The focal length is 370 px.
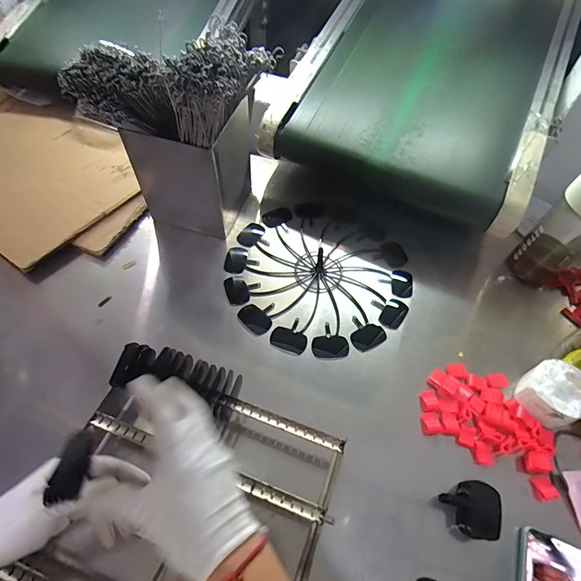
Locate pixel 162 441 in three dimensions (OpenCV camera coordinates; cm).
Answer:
(-10.7, 12.6, 31.1)

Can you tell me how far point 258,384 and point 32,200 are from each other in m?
0.613

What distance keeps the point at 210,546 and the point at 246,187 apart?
64.0 centimetres

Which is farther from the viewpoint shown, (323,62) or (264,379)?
(323,62)

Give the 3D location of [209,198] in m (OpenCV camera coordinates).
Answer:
(-0.139, -0.158, 0.638)

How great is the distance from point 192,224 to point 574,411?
67.4 cm

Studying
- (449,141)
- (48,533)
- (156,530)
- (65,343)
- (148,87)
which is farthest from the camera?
(449,141)

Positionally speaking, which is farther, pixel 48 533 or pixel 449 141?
pixel 449 141

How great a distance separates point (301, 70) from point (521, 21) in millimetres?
506

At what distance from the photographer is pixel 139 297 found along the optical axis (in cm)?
62.2

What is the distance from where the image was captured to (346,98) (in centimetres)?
71.9

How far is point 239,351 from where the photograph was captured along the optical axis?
1.949ft

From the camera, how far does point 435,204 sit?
2.261ft

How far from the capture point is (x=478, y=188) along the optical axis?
2.186 feet

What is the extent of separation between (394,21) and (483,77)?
0.234 meters

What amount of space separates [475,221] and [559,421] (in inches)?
14.60

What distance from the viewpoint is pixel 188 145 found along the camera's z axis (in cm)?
54.5

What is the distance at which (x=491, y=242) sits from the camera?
736 mm

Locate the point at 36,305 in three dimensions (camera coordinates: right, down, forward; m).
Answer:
(-0.415, 0.025, 0.610)

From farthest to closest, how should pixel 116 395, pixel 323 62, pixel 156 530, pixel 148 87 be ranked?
1. pixel 323 62
2. pixel 116 395
3. pixel 148 87
4. pixel 156 530

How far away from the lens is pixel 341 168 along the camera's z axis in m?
0.699

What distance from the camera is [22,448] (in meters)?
0.570

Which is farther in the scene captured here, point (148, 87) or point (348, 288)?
point (348, 288)
